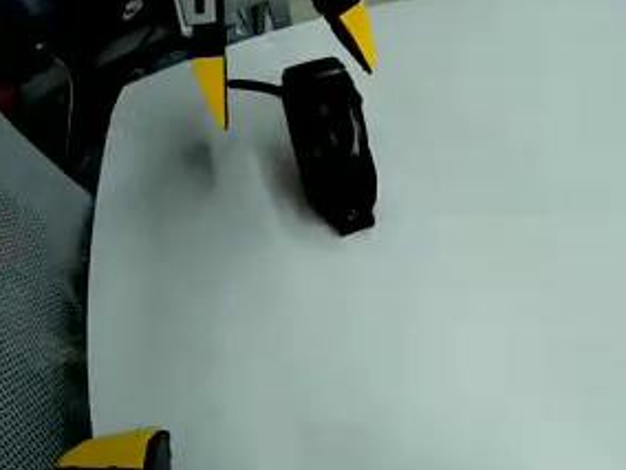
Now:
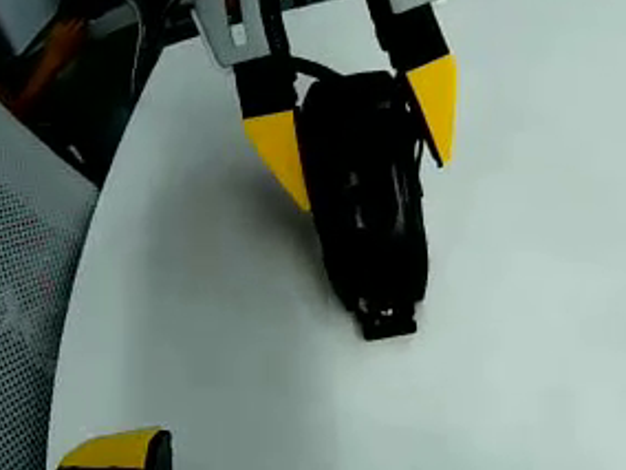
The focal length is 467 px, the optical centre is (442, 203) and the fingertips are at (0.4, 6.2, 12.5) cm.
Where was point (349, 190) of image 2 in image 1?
[322, 118]
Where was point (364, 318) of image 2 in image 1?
[337, 222]
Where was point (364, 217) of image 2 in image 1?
[336, 137]
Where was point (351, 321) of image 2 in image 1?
[326, 225]
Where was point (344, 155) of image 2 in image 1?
[313, 91]
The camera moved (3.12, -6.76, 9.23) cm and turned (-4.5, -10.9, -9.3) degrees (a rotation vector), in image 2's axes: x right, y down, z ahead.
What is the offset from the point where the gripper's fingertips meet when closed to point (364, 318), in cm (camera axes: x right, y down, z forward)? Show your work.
In image 1: (337, 222)
Lens distortion: small
With the camera's turn undone = (337, 222) rotated by (4.5, 10.9, 9.3) degrees = (428, 176)
Parallax in y = 176 - 318 = -142 px
Pixels from centre = 176 - 203 = -27 px
Depth = (focal length × move down - pixels from centre × move ahead) / parallax = (467 × (-6.76) - (-27) × 9.23) / (-142) = (-3156.92 - (-249.21)) / (-142) = -2907.71 / (-142) = 20.5 cm
Right of the camera ≈ -3.5 cm
Down from the camera ≈ 5.2 cm
From the fingertips = (right, down, depth) - fingertips = (-3.5, 5.2, 20.5) - (0.4, 6.2, 12.5) = (-3.9, -1.0, 8.0) cm
Would closing now pinch that exact spot? no
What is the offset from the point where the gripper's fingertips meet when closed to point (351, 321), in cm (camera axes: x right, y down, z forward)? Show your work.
In image 1: (326, 225)
Lens distortion: small
With the camera's turn undone = (326, 225) rotated by (4.5, 10.9, 9.3) degrees = (418, 177)
Parallax in y = 177 - 321 = -144 px
Pixels from centre = 177 - 203 = -26 px
Depth = (focal length × move down - pixels from centre × move ahead) / parallax = (467 × (-6.76) - (-26) × 9.23) / (-144) = (-3156.92 - (-239.98)) / (-144) = -2916.94 / (-144) = 20.3 cm
Right of the camera ≈ -4.1 cm
Down from the camera ≈ 5.3 cm
From the fingertips = (right, down, depth) - fingertips = (-4.1, 5.3, 20.3) - (0.4, 6.2, 12.5) = (-4.5, -0.9, 7.8) cm
Would closing now pinch that exact spot? no
